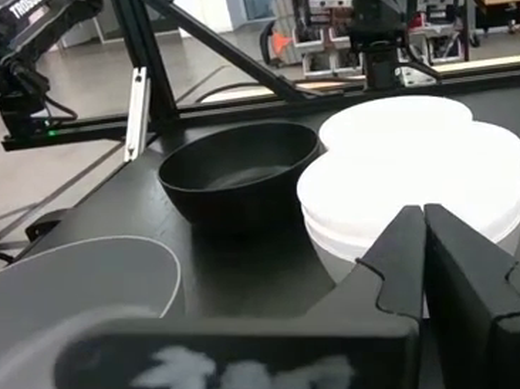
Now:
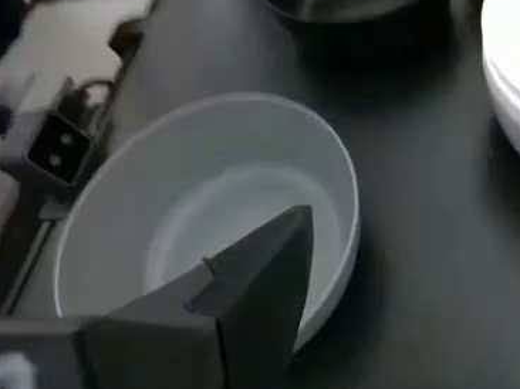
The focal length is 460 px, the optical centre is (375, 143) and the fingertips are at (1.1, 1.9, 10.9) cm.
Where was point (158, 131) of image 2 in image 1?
[29, 263]
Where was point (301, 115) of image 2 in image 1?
[153, 246]
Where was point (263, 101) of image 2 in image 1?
[127, 239]
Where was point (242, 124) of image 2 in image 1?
[105, 262]
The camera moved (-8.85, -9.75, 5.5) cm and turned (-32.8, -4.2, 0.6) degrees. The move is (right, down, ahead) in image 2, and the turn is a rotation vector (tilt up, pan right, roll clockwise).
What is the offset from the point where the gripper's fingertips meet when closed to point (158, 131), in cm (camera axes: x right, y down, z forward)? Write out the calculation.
Match in image 1: (29, 263)
Lens distortion: small
Corrected for the turn = (29, 263) rotated by (32.8, 4.2, -0.6) degrees = (74, -4)
Shift in y = -4 − 131 = -135 px
Pixels from centre = -4 − 143 = -147 px
Depth = (focal length × move down − pixels from centre × move ahead) ÷ shift = (460 × (-9.75) − (-147) × 5.5) ÷ (-135) = (-4485 − (-808.5)) ÷ (-135) = -3676.5 ÷ (-135) = 27.2 cm
Right of the camera = (x − centre x) × depth ÷ focal length = (158 − 375) × 27.2 ÷ 460 = -12.8 cm
Down from the camera = (y − centre y) × depth ÷ focal length = (131 − 143) × 27.2 ÷ 460 = -0.7 cm
Offset = (right, down, depth) − fingertips = (-12.8, -0.7, 27.2) − (1.1, 1.9, 10.9) = (-13.9, -2.6, 16.3) cm
Between the fingers? no
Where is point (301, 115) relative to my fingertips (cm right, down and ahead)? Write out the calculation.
Match in image 1: (153, 246)
Lens distortion: small
Corrected for the turn = (153, 246) rotated by (32.8, 4.2, -0.6) degrees = (186, -23)
Shift in y = -23 − 115 = -138 px
Pixels from centre = -23 − 143 = -166 px
Depth = (focal length × move down − pixels from centre × move ahead) ÷ shift = (460 × (-9.75) − (-166) × 5.5) ÷ (-138) = (-4485 − (-913)) ÷ (-138) = -3572 ÷ (-138) = 25.9 cm
Right of the camera = (x − centre x) × depth ÷ focal length = (301 − 375) × 25.9 ÷ 460 = -4.2 cm
Down from the camera = (y − centre y) × depth ÷ focal length = (115 − 143) × 25.9 ÷ 460 = -1.6 cm
Offset = (right, down, depth) − fingertips = (-4.2, -1.6, 25.9) − (1.1, 1.9, 10.9) = (-5.3, -3.5, 15.0) cm
Between the fingers? no
